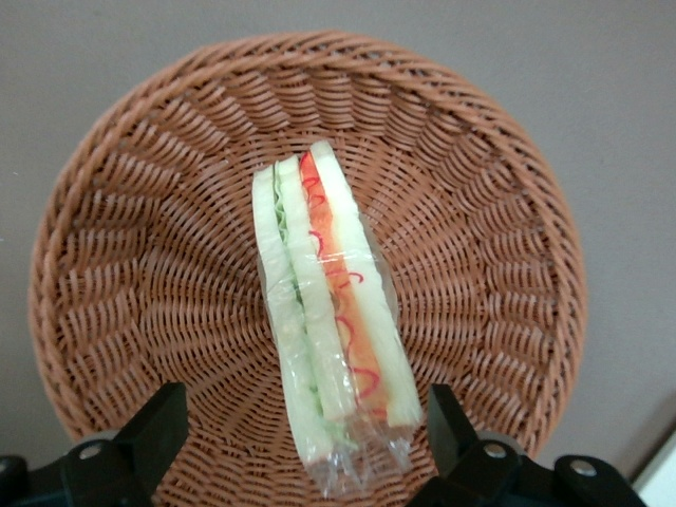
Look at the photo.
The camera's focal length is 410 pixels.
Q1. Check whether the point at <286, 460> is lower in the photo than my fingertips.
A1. yes

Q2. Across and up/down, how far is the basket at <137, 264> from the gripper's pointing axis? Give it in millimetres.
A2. left: 113 millimetres, then up: 34 millimetres

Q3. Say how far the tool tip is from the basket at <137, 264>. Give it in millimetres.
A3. 151 millimetres

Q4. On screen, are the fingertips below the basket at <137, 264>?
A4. yes

